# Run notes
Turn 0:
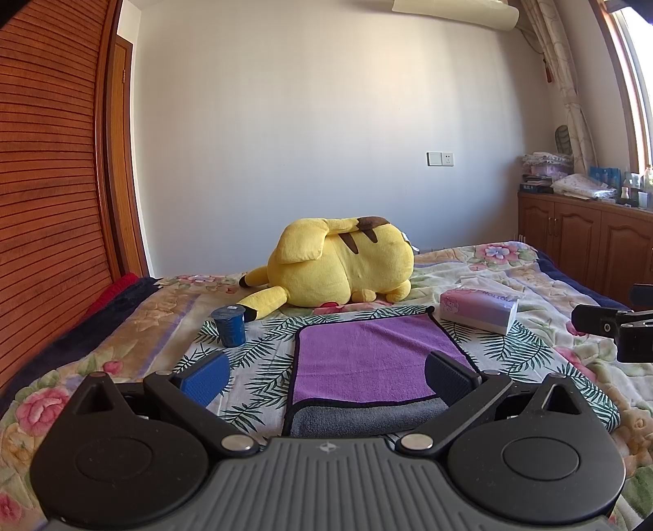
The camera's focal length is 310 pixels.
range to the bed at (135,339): 55.2 cm
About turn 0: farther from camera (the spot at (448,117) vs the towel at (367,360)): the spot at (448,117)
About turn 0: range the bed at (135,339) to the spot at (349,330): 46.1 cm
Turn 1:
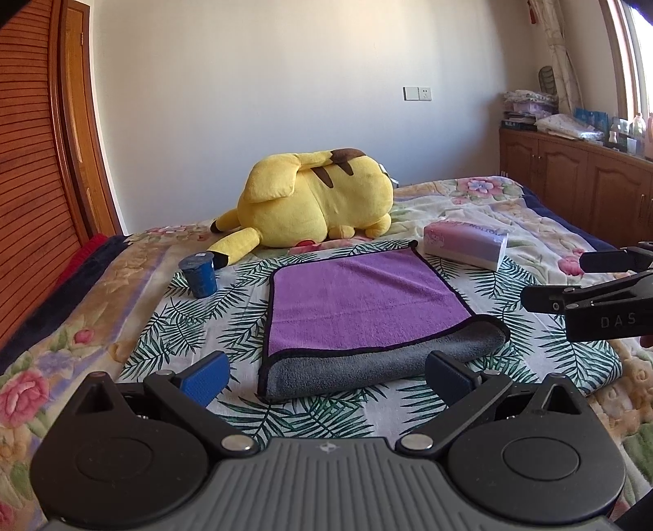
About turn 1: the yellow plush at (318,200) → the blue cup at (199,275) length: 32.5 cm
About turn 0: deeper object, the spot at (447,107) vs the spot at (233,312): the spot at (447,107)
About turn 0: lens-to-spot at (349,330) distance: 57.1 cm
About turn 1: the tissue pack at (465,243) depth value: 49.0 cm
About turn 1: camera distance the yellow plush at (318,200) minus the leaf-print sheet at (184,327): 24.7 cm
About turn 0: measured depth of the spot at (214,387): 11.8 cm
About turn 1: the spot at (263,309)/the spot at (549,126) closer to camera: the spot at (263,309)
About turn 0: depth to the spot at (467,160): 158.8 cm
